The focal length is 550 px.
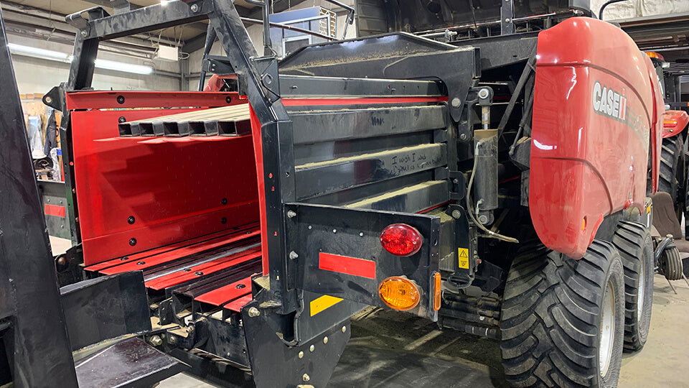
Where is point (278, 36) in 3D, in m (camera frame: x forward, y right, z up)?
(7.82, -0.95, 2.26)

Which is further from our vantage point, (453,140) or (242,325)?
(453,140)

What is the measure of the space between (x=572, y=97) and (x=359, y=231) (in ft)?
4.11

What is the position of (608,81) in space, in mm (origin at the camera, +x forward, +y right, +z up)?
(2623, 1268, 540)

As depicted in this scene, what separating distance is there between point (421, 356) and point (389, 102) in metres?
2.12

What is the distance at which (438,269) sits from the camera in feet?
5.86

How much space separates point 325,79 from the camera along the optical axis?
2.16 metres

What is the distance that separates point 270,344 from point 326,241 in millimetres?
477

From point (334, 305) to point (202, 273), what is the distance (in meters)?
0.96

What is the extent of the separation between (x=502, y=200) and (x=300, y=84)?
4.90ft

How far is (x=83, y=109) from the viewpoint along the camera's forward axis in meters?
2.93

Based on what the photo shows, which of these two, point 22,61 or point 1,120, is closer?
point 1,120

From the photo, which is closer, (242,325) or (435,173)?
(242,325)

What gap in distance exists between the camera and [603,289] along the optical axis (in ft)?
9.23

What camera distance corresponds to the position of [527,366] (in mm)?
2879

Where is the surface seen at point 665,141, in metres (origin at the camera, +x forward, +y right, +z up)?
(5.84, 3.44, 0.56)

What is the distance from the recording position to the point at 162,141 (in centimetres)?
252

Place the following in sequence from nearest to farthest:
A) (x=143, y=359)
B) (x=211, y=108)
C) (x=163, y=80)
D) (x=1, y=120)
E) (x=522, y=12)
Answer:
(x=1, y=120) < (x=143, y=359) < (x=211, y=108) < (x=522, y=12) < (x=163, y=80)

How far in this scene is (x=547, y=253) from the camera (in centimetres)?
297

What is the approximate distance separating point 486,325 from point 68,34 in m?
15.7

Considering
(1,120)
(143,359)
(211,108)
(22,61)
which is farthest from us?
(22,61)

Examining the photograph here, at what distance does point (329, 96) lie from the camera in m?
2.17

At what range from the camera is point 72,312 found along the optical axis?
1577mm
